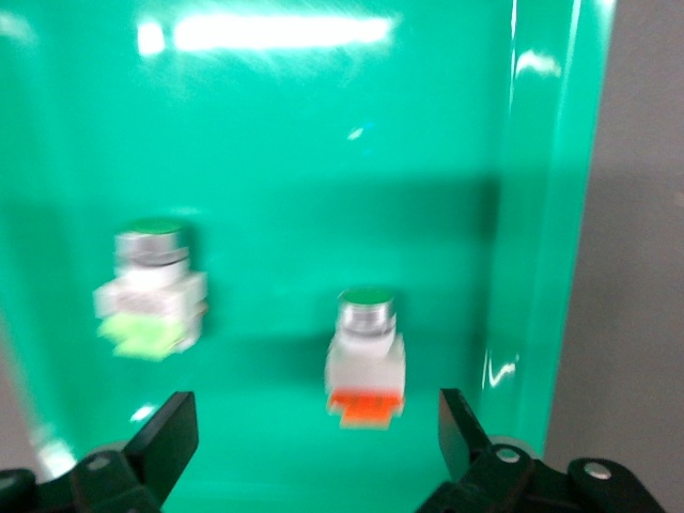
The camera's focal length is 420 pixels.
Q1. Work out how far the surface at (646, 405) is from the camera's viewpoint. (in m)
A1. around 0.229 m

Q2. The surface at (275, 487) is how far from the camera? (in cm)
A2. around 26.9 cm

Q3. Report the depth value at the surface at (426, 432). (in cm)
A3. around 24.6 cm

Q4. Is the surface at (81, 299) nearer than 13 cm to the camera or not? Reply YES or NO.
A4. NO

